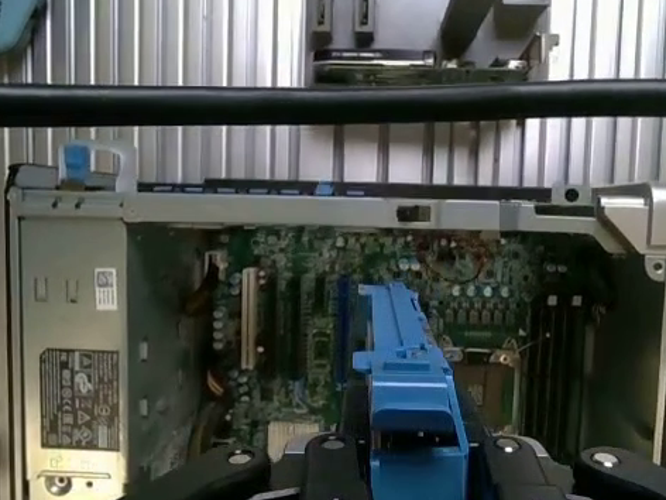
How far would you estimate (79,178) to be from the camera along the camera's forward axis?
13.60 inches

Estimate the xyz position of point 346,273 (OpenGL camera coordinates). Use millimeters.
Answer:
(12, -20, -482)

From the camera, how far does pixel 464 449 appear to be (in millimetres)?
112

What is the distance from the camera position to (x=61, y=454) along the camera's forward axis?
35.6 cm

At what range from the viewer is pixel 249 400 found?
0.50 metres

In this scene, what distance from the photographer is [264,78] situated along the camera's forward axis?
0.49m

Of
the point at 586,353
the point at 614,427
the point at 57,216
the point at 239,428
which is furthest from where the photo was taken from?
the point at 239,428

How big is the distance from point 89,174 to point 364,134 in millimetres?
233

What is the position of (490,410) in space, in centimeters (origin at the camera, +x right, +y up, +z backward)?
(13.8, -14.1, -47.9)

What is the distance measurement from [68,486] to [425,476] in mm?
327

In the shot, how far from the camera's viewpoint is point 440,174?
0.49 m

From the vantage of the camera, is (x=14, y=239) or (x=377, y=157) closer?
(x=14, y=239)

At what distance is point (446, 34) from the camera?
457 millimetres

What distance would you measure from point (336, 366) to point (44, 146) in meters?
0.33

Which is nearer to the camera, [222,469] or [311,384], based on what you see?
[222,469]

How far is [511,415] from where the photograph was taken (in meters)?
0.48

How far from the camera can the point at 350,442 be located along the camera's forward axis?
0.11 metres

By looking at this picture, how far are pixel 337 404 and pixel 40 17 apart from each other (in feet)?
1.42

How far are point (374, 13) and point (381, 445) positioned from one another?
42.9cm

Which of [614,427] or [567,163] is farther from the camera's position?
[567,163]

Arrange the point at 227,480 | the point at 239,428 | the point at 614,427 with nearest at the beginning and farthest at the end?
the point at 227,480 → the point at 614,427 → the point at 239,428

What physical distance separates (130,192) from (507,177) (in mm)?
312

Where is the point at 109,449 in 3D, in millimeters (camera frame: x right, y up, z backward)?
(-140, -125, -354)
